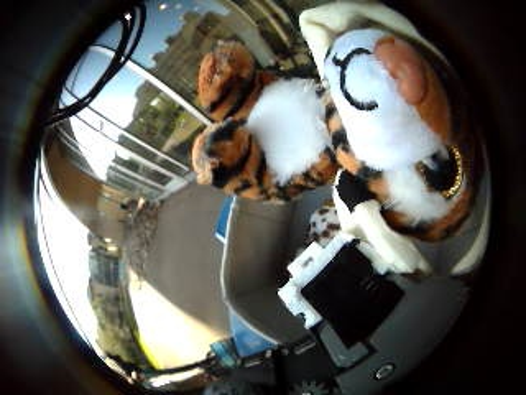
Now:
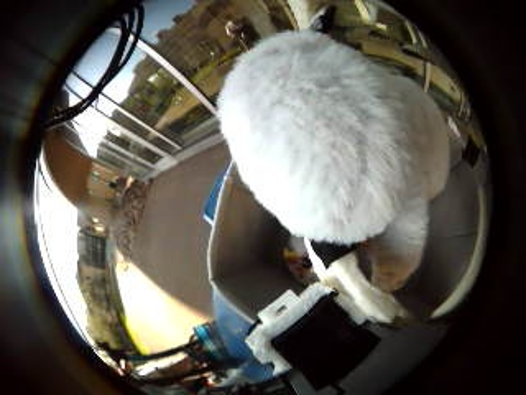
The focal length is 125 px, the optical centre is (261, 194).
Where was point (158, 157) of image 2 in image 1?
[167, 178]
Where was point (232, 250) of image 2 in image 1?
[244, 272]
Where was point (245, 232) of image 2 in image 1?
[256, 254]
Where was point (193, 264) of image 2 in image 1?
[207, 282]
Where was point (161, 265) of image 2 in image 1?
[175, 285]
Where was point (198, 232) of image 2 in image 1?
[210, 252]
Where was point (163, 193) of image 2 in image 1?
[174, 213]
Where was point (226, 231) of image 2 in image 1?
[237, 254]
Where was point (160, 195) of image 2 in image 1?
[171, 215]
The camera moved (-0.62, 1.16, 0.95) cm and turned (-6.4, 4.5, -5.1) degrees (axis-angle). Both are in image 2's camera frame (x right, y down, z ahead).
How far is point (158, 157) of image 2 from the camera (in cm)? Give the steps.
Match in image 1: (167, 178)
Lens distortion: too large to triangulate
Depth by eye ≈ 223.6 cm
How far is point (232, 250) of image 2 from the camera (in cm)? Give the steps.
Match in image 1: (244, 272)
Lens distortion: too large to triangulate
Depth by eye ≈ 14.2 cm
